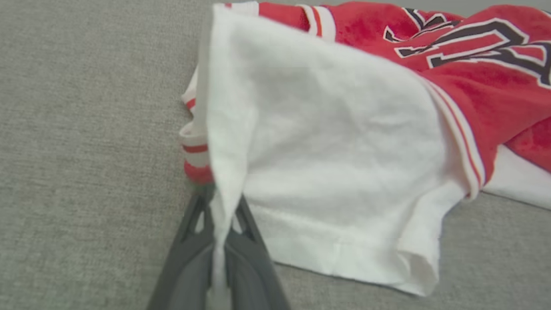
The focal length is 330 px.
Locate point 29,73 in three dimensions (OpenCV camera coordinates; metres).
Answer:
(-0.120, -0.041, 0.145)

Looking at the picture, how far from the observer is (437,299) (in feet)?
0.44

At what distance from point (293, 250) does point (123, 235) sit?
0.206 ft

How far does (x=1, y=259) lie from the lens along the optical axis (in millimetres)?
91

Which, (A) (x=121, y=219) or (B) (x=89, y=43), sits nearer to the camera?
(A) (x=121, y=219)

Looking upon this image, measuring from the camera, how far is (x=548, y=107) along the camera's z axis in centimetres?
19.0

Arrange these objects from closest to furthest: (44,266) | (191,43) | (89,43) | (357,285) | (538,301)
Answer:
1. (44,266)
2. (357,285)
3. (538,301)
4. (89,43)
5. (191,43)

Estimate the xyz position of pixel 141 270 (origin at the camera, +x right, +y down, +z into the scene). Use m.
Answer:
(-0.044, 0.039, 0.103)

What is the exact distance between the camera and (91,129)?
0.13 metres

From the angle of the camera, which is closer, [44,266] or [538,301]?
[44,266]

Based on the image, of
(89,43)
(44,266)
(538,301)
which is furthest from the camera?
(89,43)

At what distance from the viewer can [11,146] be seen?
0.12 m

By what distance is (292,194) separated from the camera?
0.12 meters

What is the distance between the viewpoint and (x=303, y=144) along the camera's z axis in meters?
0.12

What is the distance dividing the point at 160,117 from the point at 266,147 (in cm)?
6.6

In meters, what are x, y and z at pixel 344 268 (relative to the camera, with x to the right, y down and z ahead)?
(0.026, 0.043, 0.127)

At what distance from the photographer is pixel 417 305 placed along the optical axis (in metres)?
0.13

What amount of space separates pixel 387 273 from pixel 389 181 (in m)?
0.04

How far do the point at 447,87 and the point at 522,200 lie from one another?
0.08 metres

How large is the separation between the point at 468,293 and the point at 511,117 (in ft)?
0.29

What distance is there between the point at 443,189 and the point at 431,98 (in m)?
0.04

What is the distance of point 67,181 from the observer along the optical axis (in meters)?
0.12
